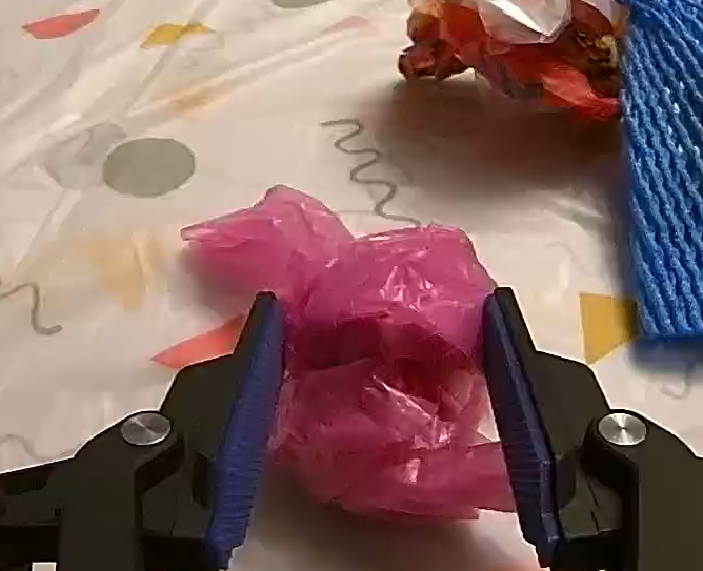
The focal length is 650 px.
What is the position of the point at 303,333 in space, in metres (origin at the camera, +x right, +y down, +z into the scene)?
(-0.009, 0.009, 0.120)

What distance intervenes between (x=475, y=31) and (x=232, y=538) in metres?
0.164

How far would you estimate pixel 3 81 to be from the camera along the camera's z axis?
0.236 meters

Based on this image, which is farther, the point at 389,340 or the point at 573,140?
the point at 573,140

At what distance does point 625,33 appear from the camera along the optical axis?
20.3 cm

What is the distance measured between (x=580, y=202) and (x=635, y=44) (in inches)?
2.43

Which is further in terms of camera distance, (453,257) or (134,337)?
(134,337)

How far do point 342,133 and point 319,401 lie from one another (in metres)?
0.128

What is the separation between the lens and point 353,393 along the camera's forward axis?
113 millimetres

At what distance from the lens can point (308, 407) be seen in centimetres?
11.7

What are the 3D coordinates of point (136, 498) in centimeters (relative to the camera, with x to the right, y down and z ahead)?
(-2.5, 2.6, 7.1)

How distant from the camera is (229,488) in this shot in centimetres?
7.9

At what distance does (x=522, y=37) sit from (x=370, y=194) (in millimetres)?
68

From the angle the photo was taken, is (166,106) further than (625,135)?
Yes

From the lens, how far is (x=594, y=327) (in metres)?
0.170

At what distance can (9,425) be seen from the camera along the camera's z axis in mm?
141

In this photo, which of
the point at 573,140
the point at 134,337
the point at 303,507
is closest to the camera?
the point at 303,507

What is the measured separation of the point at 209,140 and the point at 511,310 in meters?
0.143

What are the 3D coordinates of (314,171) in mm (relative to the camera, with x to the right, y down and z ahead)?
(-12, -37, 208)

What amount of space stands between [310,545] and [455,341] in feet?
0.191

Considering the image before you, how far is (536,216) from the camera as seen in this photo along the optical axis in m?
0.197

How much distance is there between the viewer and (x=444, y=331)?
110 millimetres

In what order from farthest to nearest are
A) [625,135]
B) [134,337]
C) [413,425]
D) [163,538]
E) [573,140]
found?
[573,140], [625,135], [134,337], [413,425], [163,538]
